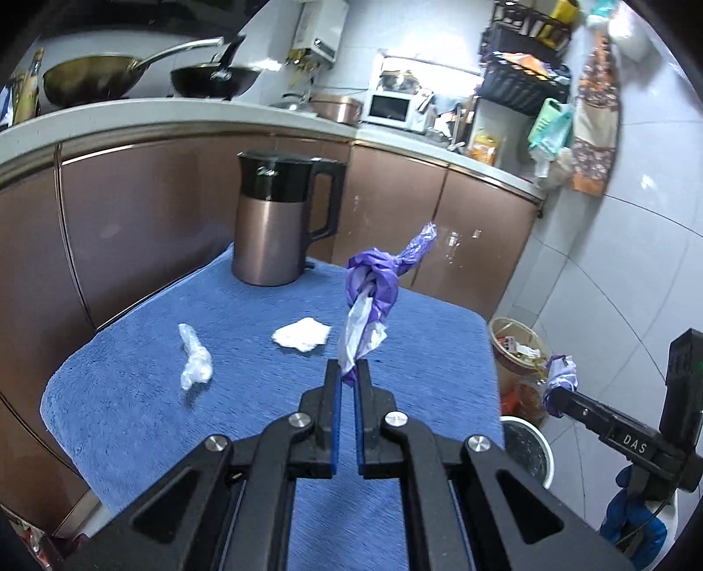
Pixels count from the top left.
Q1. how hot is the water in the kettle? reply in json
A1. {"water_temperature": null, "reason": "can't tell from a photo"}

Q2. Is the blue towel at (132, 396) nearer than 10 cm to the camera or not?
A2. No.

Q3. Give me the range from the camera to the white tissue at (302, 335).
A3. 37.4 cm.

Q4. Roughly how far is pixel (428, 190) from the blue towel at (132, 396) in the actual scene?
A4. 122.1 cm.

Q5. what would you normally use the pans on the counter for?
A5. they're used for cooking food, like frying or stir-frying.

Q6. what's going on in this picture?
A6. a gripper is holding a twisted piece of purple and white plastic over a blue cloth-covered surface in a kitchen, with another gripper off to the right.

